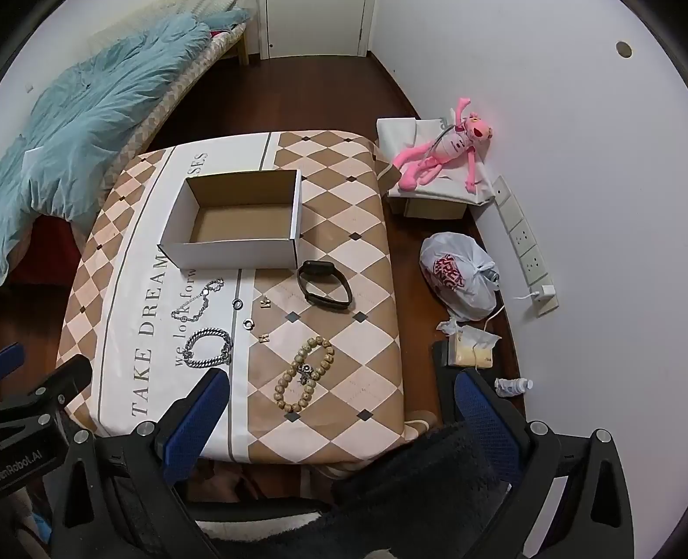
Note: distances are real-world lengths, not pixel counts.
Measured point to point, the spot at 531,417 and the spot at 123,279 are 1039 mm apart.
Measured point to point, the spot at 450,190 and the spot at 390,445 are 776 mm apart.
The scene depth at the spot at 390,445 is 268 mm.
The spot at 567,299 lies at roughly 494 mm from the camera.
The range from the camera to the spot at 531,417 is 582 mm.
